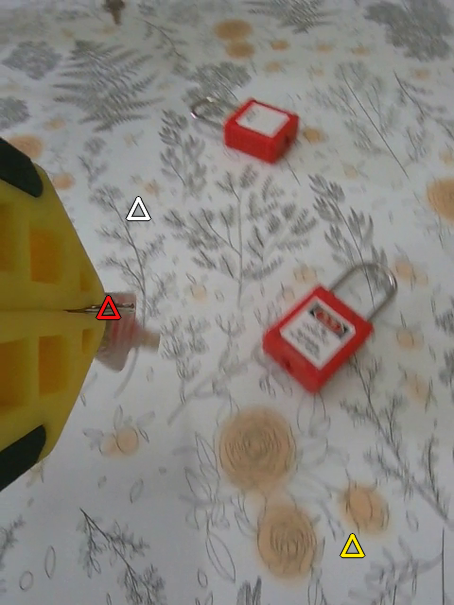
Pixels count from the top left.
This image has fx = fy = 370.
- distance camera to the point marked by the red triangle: 8.9 centimeters
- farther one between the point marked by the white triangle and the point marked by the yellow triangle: the point marked by the white triangle
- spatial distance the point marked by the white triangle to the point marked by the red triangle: 19.0 centimeters
